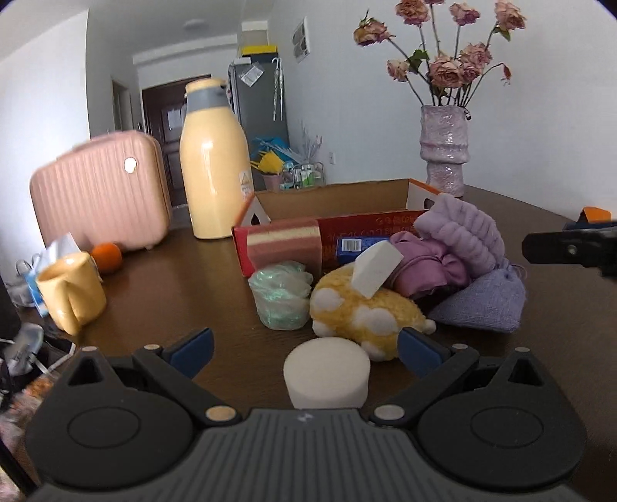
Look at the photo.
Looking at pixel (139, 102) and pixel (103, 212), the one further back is pixel (139, 102).
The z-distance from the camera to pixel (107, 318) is 12.2 inches.
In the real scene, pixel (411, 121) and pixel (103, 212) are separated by 45.4 inches, point to point.
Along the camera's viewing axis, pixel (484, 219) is 10.1 inches out.
